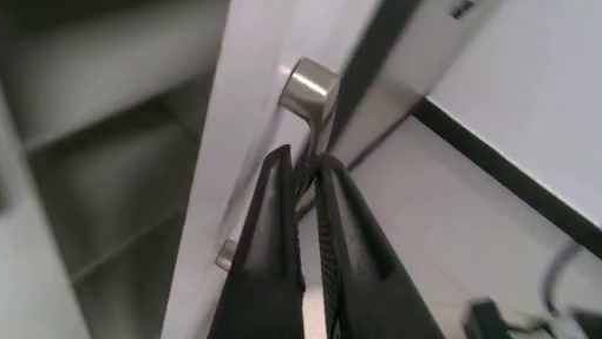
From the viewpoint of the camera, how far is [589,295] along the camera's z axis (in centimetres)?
93.0

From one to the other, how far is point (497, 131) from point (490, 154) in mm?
63

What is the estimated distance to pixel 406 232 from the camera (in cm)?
89.6

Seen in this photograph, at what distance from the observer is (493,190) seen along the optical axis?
1.044m

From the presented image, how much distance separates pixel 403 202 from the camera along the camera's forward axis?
92.8 centimetres

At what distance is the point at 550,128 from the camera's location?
2.886 ft

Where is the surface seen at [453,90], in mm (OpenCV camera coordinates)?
(361, -189, 949)

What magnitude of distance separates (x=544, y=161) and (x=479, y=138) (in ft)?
0.475

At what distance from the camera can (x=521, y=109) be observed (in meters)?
0.890

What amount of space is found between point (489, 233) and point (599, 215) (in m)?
0.234

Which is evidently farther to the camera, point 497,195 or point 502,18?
point 497,195

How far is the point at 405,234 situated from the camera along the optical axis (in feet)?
2.926

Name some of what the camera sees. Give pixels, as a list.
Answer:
- door handle (307, 89)
- shelves (97, 79)

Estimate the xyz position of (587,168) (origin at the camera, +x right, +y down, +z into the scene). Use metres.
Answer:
(0.623, -0.002, 0.883)

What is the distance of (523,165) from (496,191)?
0.113 m

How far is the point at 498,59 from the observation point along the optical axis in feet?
2.833

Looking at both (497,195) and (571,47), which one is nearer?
(571,47)
